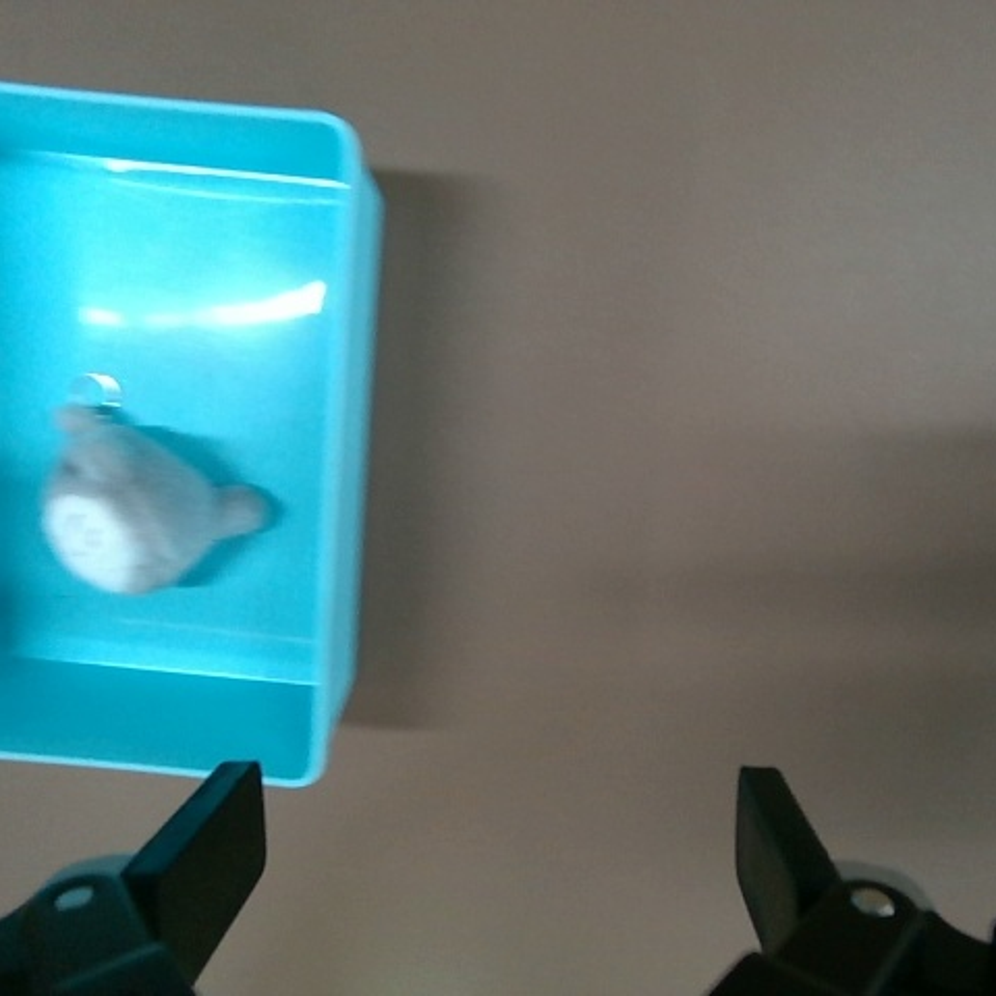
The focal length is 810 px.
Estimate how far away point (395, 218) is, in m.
0.453
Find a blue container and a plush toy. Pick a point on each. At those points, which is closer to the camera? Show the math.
Blue container: at (167, 247), depth ≈ 45.4 cm
Plush toy: at (131, 517), depth ≈ 40.9 cm
Compare the depths: 40.9 < 45.4
Answer: plush toy
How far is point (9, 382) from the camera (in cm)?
46.8
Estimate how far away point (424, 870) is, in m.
0.531
